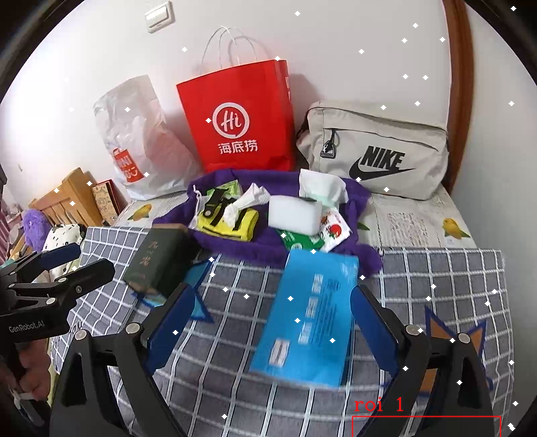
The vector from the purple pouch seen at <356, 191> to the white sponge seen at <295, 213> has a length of 5.6 in.
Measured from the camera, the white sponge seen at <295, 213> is 12.0 in away.
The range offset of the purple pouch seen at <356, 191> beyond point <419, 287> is 5.1 in.
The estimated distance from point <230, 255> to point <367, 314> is 10.4 in.
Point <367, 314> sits 3.4 in from the camera.
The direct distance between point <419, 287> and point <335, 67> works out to 19.7 in.
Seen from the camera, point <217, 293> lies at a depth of 11.3 in.
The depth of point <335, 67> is 14.7 in.
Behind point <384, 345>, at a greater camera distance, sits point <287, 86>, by 12.5 in.
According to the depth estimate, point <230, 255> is 12.8 in from the camera.
